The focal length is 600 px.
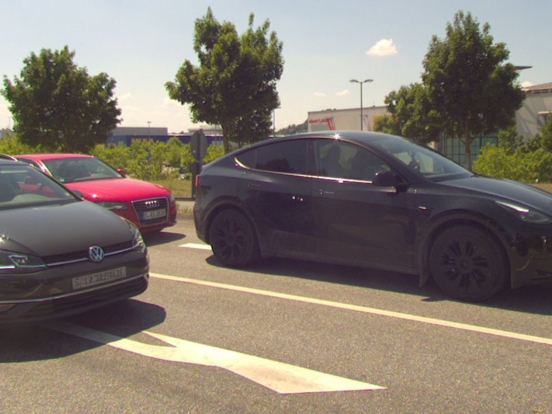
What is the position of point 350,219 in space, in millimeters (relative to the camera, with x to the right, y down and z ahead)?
(778, 123, 6312)

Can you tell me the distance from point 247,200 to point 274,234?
51cm

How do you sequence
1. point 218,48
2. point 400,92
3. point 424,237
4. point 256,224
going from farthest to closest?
point 400,92, point 218,48, point 256,224, point 424,237

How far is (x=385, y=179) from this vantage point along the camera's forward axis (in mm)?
7243

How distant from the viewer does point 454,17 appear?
2812cm

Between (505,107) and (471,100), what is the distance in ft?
6.15

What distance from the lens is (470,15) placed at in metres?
28.2

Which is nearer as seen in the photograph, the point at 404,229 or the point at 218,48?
the point at 404,229

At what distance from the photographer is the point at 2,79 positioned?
36464 millimetres

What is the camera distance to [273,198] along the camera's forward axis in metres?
6.91

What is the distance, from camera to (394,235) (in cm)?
592

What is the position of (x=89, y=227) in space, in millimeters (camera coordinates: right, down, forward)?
(-1588, 167, 5143)

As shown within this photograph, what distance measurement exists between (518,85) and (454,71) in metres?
4.22

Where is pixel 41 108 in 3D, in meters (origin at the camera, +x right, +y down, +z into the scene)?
(-14.54, -5.92, 36.80)

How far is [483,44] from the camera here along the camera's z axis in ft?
93.1

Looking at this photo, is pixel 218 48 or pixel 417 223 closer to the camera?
pixel 417 223

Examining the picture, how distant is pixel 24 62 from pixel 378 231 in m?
35.8

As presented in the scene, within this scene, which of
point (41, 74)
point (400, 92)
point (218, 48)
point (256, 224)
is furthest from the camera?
point (400, 92)

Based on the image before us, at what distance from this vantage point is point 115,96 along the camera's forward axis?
3912 centimetres

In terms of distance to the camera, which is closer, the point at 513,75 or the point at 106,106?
the point at 513,75

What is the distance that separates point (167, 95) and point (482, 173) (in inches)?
892

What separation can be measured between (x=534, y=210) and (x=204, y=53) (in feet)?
80.8

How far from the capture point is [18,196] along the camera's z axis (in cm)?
623
